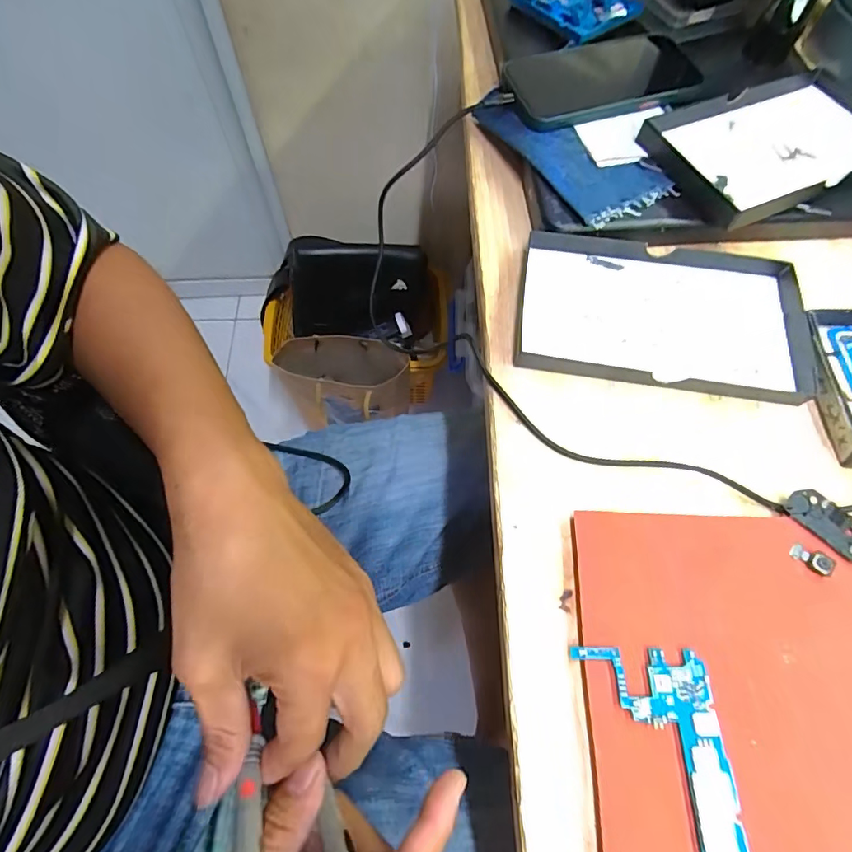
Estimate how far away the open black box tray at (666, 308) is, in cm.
31.2
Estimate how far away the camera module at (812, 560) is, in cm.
24.7
